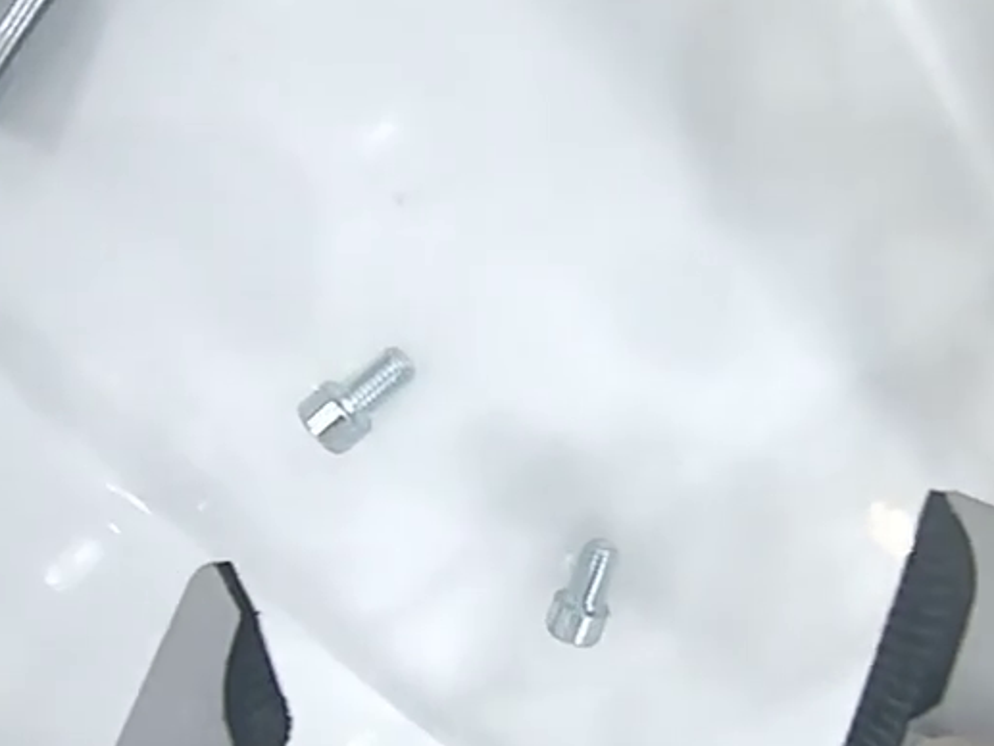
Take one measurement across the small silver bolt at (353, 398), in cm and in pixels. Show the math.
Real size ~ 2.4 cm
Edge pixels: (315, 438), (400, 352)
Apparent size = sqrt((400 - 315)**2 + (438 - 352)**2) = 121 px
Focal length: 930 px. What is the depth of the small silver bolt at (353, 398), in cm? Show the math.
Distance = focal length * real size / apparent size = 930 * 2.4 / 121 = 18.4 cm
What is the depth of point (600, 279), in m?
0.171
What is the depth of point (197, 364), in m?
0.182
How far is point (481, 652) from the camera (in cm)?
21.9
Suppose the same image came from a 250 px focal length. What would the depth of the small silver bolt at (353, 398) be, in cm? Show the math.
Distance = focal length * real size / apparent size = 250 * 2.4 / 121 = 5.0 cm
